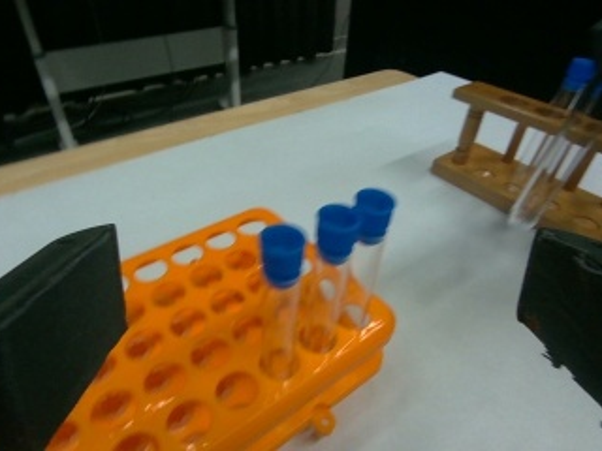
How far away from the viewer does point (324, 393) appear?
0.199 m

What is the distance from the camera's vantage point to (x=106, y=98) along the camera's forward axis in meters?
2.006

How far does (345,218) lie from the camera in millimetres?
152

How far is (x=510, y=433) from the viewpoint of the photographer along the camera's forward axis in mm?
212

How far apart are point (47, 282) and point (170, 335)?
13.7 cm

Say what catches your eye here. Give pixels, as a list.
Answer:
- wooden rack (582, 179)

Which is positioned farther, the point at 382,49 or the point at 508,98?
the point at 382,49

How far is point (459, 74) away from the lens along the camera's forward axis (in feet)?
3.790

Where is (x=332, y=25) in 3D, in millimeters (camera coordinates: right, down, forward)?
(192, -1260, 2571)

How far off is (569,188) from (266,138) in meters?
0.294

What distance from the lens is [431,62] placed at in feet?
4.019

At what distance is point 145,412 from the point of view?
0.162 m

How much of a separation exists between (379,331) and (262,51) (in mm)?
2425

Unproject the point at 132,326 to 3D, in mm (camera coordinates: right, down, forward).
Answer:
(-82, 49, 195)

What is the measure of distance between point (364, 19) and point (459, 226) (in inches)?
49.69

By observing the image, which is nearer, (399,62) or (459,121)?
(459,121)

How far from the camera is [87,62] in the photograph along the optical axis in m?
1.505

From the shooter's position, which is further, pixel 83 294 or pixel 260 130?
pixel 260 130
